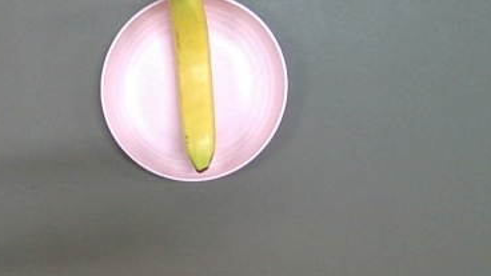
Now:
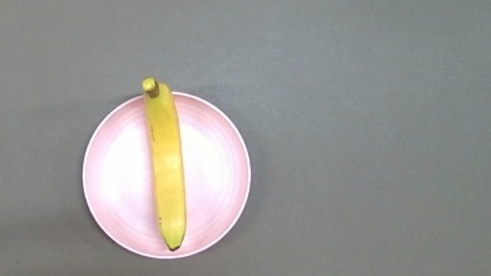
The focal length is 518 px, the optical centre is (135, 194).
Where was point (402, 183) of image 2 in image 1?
[458, 96]
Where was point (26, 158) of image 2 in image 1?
[38, 72]
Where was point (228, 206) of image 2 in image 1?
[261, 123]
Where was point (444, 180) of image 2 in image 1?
out of view
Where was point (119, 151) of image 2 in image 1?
[140, 63]
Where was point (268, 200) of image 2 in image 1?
[306, 117]
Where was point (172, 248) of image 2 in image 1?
[200, 170]
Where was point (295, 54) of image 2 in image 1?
out of view
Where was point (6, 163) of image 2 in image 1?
[16, 79]
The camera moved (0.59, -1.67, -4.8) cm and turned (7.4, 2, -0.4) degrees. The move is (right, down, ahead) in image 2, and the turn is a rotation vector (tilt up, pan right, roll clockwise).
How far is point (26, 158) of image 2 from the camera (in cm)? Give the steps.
Same point in image 1: (38, 72)
Lens distortion: small
With the camera's turn undone = (38, 72) rotated by (-7.4, -2, 0.4) degrees = (22, 140)
Disparity in y = 140 - 158 = -18 px
Pixels from centre = 140 - 194 = -54 px
Depth = (focal length × move down - pixels from centre × move ahead) / disparity = (518 × (-1.67) - (-54) × (-4.8)) / (-18) = (-865.06 - 259.2) / (-18) = -1124.26 / (-18) = 62.5 cm
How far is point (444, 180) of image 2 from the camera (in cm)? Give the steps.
Same point in image 1: out of view, so can't triangulate
Depth by eye ≈ 61.0 cm
